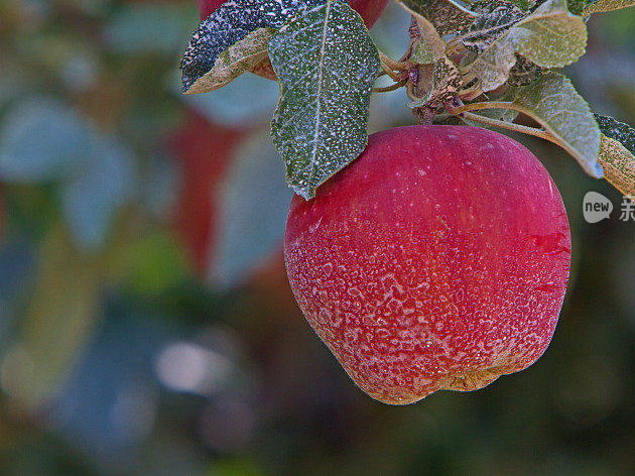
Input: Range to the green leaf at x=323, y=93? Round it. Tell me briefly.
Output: Approximately 0.36 m.
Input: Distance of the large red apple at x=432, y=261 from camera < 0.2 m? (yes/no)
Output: no
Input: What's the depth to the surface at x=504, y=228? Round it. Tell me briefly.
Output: It's roughly 0.37 m from the lens.
